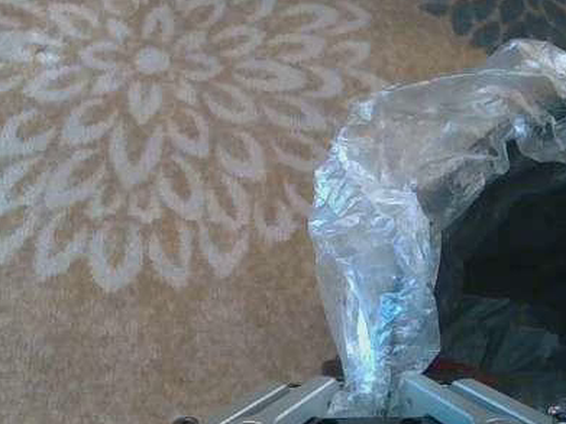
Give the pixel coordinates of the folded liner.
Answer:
(440,172)

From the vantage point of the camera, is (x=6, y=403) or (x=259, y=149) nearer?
(x=6, y=403)

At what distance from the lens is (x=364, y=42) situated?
23.45 inches

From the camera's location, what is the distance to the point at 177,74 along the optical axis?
0.545 meters

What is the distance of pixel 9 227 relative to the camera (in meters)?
0.459

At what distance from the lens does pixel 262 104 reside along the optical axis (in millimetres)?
543

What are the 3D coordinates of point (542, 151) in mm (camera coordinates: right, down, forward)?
(84, -20, 179)

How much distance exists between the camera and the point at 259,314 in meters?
0.453

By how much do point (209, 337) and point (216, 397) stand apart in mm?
45

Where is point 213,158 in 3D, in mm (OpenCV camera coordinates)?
(-60, -47, 511)

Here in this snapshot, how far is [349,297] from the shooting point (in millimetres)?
171

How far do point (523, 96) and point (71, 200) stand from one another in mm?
389

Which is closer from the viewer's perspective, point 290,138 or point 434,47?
point 290,138

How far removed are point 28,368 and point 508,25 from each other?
0.590 meters

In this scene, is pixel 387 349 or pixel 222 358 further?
pixel 222 358

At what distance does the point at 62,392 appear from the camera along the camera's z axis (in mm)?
409

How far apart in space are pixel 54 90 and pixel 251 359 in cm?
29.4

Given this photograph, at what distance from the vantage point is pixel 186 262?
1.525 feet
